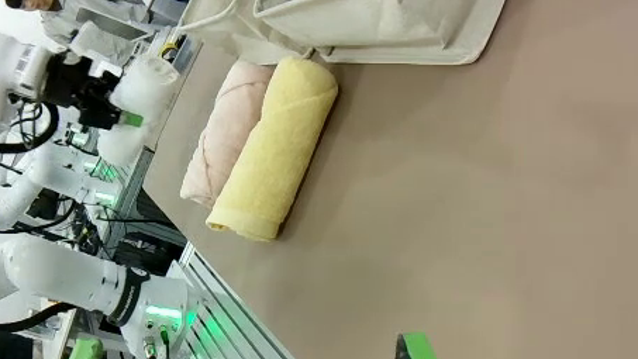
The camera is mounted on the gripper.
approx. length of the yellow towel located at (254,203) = 0.208 meters.
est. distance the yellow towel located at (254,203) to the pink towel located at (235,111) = 0.192 meters.
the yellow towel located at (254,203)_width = 0.073 meters.
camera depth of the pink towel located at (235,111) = 0.697 meters.
